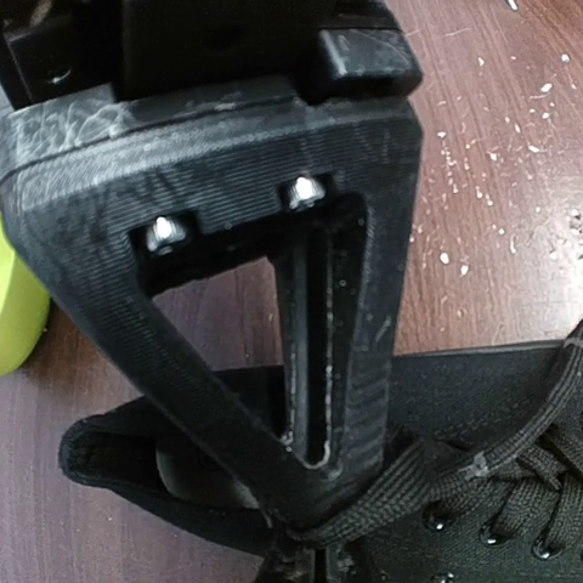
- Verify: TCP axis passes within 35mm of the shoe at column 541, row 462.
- No.
